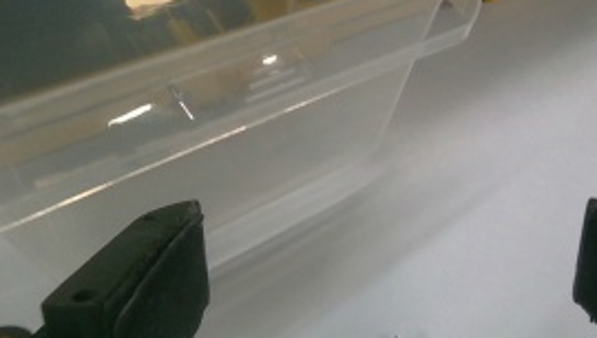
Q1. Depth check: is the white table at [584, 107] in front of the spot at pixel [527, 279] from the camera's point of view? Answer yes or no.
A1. No

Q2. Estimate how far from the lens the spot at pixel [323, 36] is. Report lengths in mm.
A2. I'd estimate 107 mm.

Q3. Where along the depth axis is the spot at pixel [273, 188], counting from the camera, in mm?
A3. Somewhere near 197 mm.

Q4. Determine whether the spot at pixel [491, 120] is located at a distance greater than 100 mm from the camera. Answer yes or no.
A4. Yes

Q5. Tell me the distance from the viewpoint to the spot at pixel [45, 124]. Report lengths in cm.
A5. Maybe 8.2 cm.

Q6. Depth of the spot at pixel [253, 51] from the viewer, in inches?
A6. About 3.9 in.

